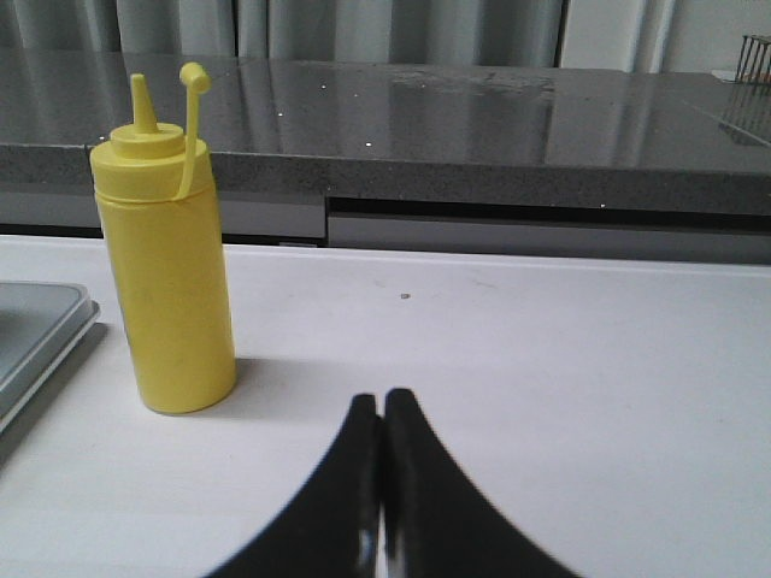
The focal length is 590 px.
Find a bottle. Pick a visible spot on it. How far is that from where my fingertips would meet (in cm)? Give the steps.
Where the fingertips would meet: at (397, 437), depth ≈ 11.7 cm
Bottle: at (153, 181), depth ≈ 30.2 cm
Ahead = object depth − fingertip depth = 30.2 − 11.7 = 18.5 cm
Right of the fingertips ≈ -11.9 cm
Down from the fingertips ≈ -7.9 cm
Straight-line distance = √(ahead² + right² + down²) = √(18.5² + (-11.9)² + (-7.9)²) = 23.4 cm
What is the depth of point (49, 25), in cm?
111.6
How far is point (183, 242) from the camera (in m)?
0.318
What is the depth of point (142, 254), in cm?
31.4
